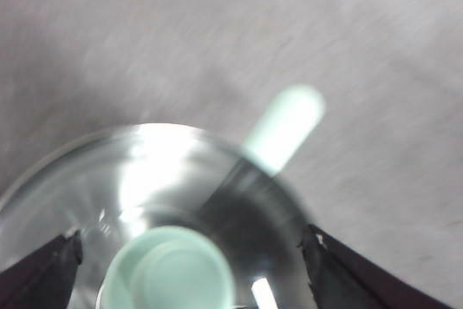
Q1. Across and up/down, how far is the green knob from where the TCP is pointing? Round it.
A1. Left 1 centimeter; down 2 centimeters.

Q2. Checking: how far is the green knob from my camera right now? Round it.
A2. ~13 centimeters.

